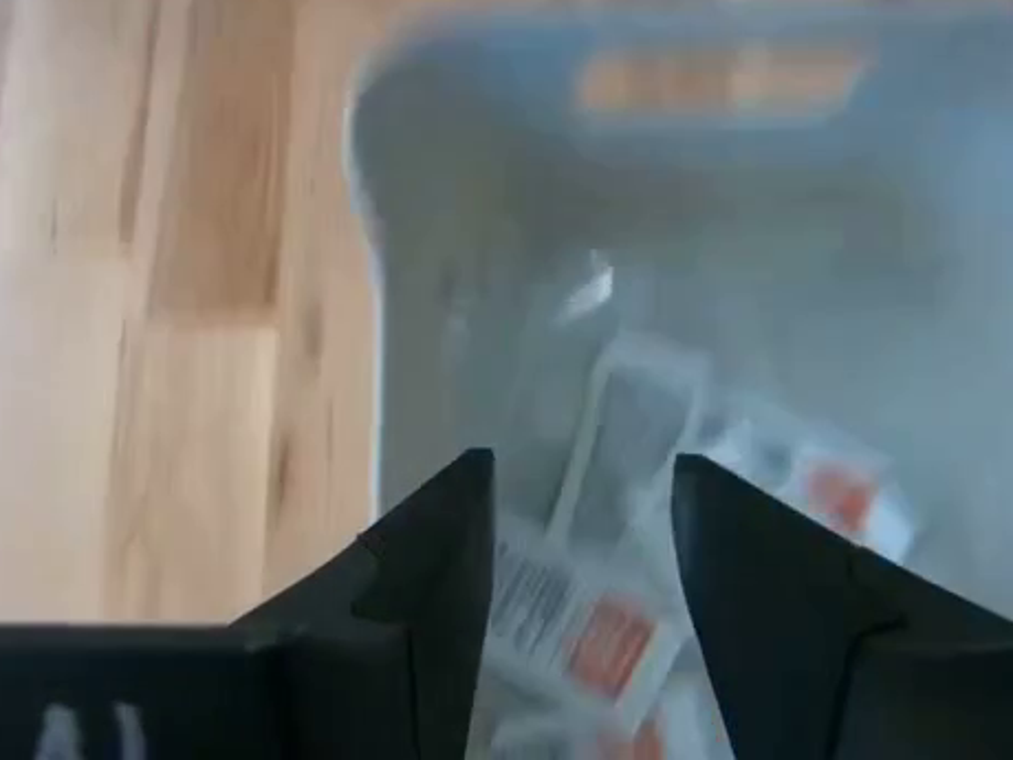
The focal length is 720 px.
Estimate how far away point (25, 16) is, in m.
0.22
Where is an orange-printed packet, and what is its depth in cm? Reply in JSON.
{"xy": [582, 642], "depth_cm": 17.4}
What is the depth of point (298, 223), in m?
0.20
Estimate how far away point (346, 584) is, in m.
0.07
